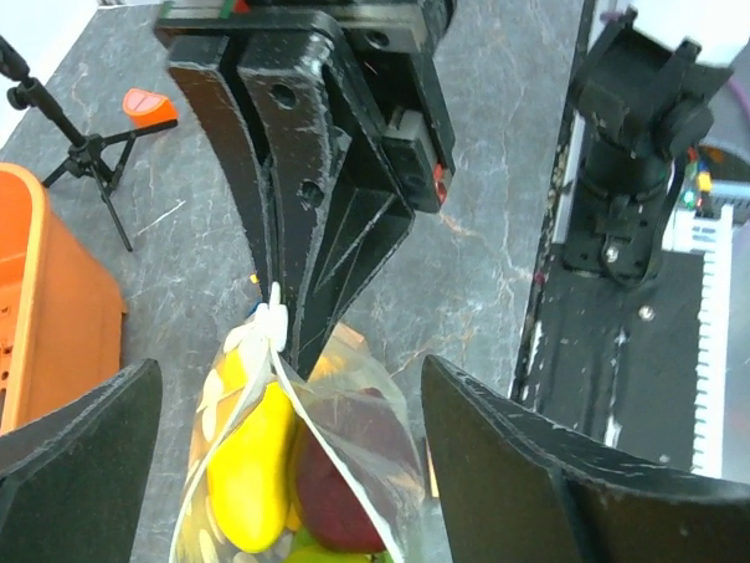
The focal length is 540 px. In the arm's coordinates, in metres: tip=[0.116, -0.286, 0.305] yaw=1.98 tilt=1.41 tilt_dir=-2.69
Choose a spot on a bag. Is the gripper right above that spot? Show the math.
Bag: at (271, 416)
Where the gripper would land: (402, 514)
Error right in the image ~ -0.056 m
Error up in the image ~ 0.037 m
Image right, in the arm's axes = (cos(yaw), sin(yaw)) = (cos(1.98), sin(1.98)) = (-0.398, 0.917)
Image up, in the arm's axes = (-sin(yaw), cos(yaw)) = (-0.917, -0.398)
Move = error right * image right + error up * image up = -0.056 * (-0.398, 0.917) + 0.037 * (-0.917, -0.398) = (-0.012, -0.066) m
New position = tip + move = (0.116, -0.286) + (-0.012, -0.066) = (0.104, -0.352) m
Length of the move = sqrt((-0.012)**2 + (-0.066)**2) = 0.067 m
Lined up (within 0.02 m)? 0.067 >= 0.02, so no
